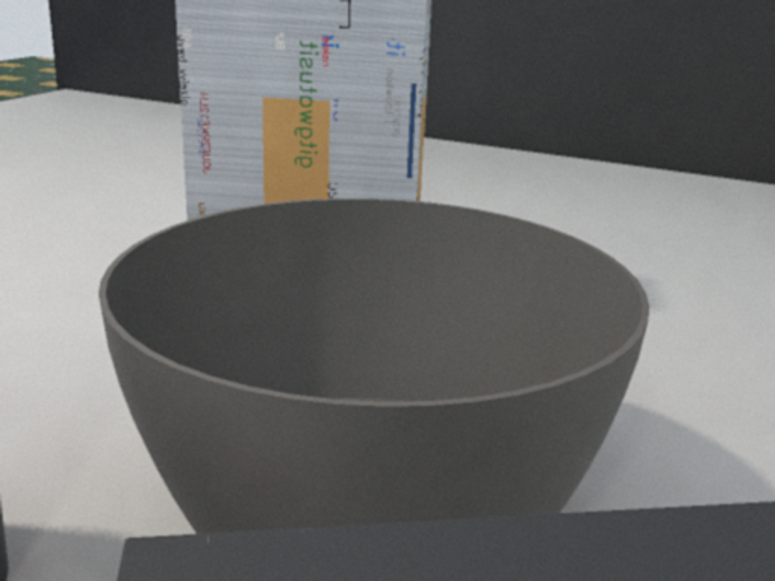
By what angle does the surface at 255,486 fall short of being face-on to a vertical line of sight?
76°.
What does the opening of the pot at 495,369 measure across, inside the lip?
15.4 cm.
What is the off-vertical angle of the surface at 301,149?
0°.
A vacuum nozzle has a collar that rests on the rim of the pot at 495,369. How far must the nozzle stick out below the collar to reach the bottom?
7.3 cm.
